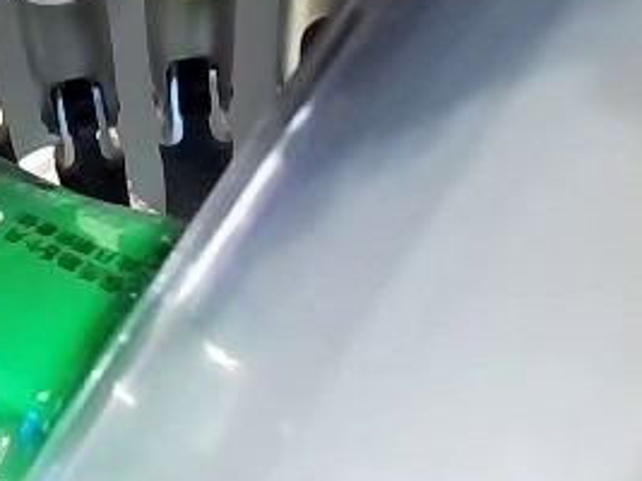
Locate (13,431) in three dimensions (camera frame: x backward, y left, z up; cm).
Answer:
(-8.3, 3.4, -2.2)

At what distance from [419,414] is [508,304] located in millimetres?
12

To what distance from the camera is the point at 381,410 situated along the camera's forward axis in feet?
0.23

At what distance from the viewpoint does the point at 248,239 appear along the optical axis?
3.22 inches

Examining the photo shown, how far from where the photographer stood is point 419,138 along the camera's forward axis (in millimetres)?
79

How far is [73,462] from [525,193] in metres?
0.05

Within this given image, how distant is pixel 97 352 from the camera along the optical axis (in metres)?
0.09

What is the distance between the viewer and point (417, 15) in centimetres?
8.4

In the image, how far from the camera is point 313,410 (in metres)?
0.07

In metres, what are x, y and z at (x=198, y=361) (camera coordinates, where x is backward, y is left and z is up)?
(-0.079, 0.013, -0.013)

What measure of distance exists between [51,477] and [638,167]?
0.06m

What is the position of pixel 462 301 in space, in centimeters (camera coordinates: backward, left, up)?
(-5.9, -0.9, -0.4)

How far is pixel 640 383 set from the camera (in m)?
0.05

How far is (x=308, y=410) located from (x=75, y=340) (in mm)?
30

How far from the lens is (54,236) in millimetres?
95

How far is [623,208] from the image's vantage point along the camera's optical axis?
7.1 cm
